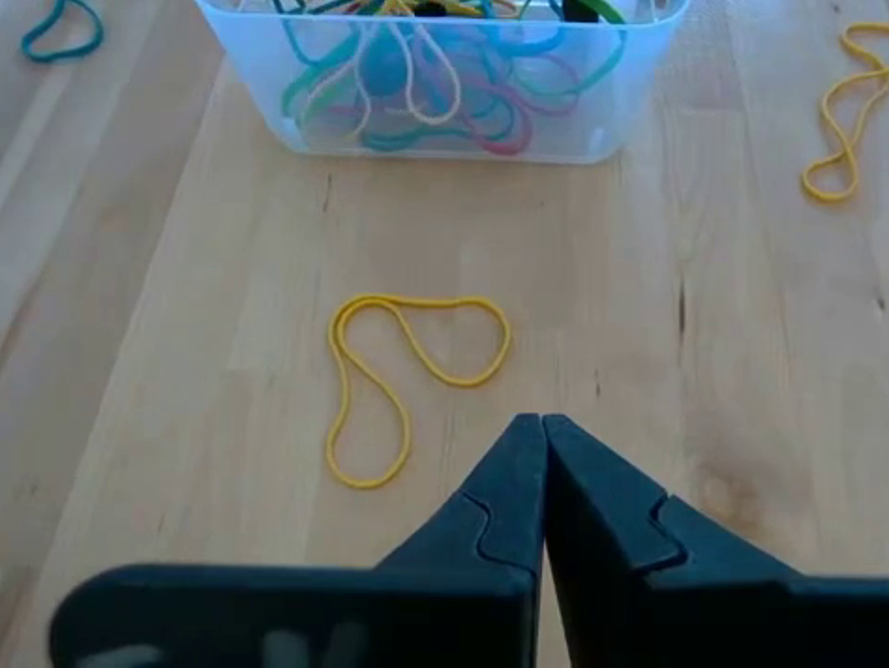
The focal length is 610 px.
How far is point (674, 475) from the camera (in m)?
0.229
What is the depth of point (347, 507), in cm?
22.4
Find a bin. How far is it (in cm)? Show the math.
Location: (443, 106)
Edge pixels: (241, 77), (649, 77)
Size in pixels = 649 - 241 = 408 px
Actual size ≈ 17.0 cm
Depth = focal length × actual size / size in pixels = 610 × 17.0 / 408 = 25.4 cm
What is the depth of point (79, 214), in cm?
28.5
